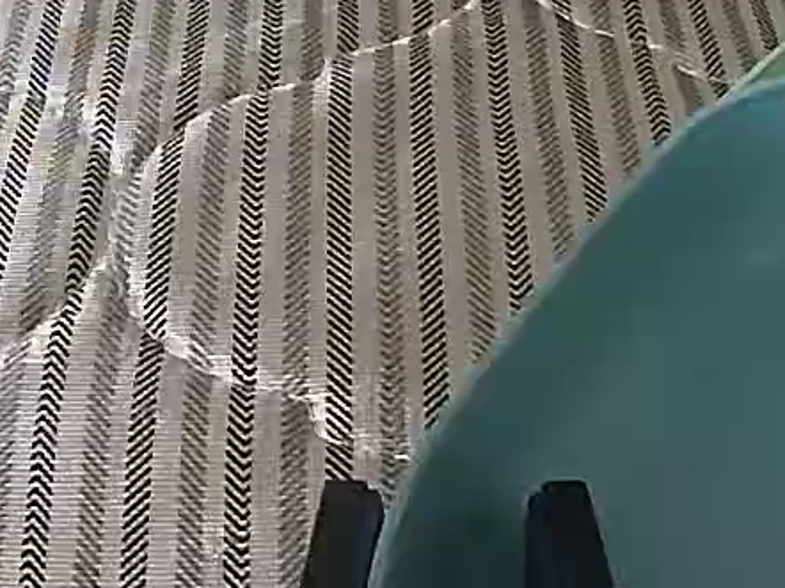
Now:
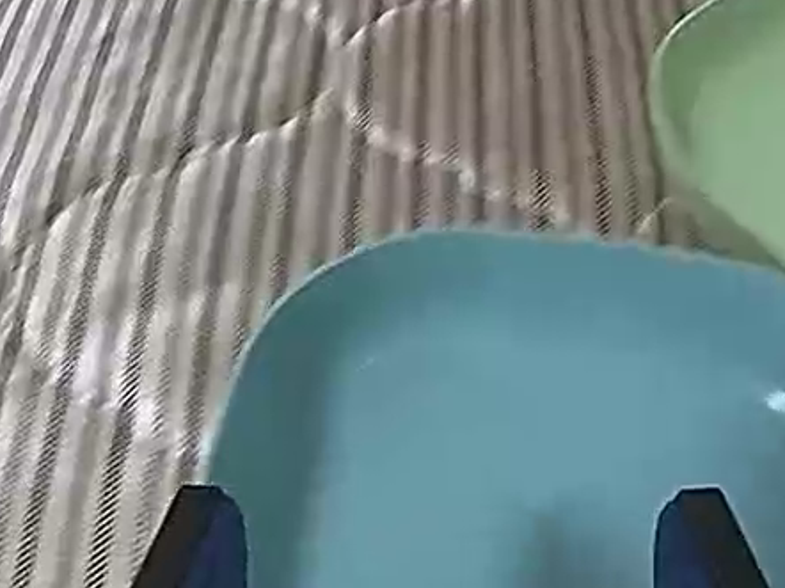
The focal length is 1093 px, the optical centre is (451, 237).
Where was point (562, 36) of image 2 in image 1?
[468, 140]
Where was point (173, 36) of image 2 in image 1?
out of view
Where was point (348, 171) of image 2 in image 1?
[132, 412]
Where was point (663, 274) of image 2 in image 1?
out of view
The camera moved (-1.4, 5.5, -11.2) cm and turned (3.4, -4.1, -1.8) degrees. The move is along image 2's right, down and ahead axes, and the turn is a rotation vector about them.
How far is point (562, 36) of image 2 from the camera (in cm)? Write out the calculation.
Same point in image 1: (468, 140)
Lens distortion: small
Corrected for the turn = (468, 140) rotated by (-3.4, 4.1, 1.8) degrees = (548, 207)
Disparity in y = 207 - 36 = 171 px
Pixels from centre = 207 - 237 = -30 px
Depth = (focal length * move down - pixels from centre * move ahead) / disparity = (1093 * 5.5 - (-30) * (-11.2)) / 171 = (6011.5 - 336) / 171 = 5675.5 / 171 = 33.2 cm
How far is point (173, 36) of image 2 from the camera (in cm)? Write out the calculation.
Same point in image 1: out of view, so can't triangulate
Depth by eye ≈ 31.5 cm
